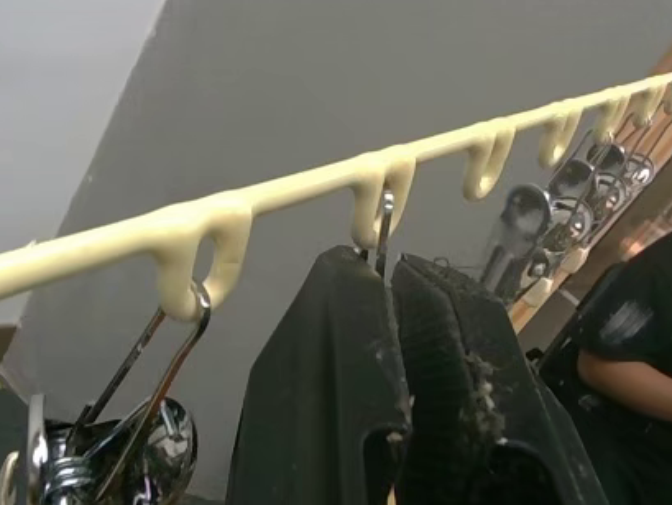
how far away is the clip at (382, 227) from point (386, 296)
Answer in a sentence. The distance from point (386, 296) to the clip at (382, 227) is 0.035 metres.
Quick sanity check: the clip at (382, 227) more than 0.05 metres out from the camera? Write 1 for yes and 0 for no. 1
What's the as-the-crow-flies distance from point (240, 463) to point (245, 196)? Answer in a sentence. In the real scene, point (240, 463) and point (245, 196) are separated by 0.041 metres, point to point.
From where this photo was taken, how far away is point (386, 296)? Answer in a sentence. Relative to the camera, point (386, 296) sits at a depth of 0.078 metres.
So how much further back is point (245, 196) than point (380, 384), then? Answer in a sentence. Measured from the camera, point (245, 196) sits behind point (380, 384) by 0.028 metres.
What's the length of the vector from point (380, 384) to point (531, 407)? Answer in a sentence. A string stretched from point (380, 384) to point (531, 407) would measure 0.016 metres.
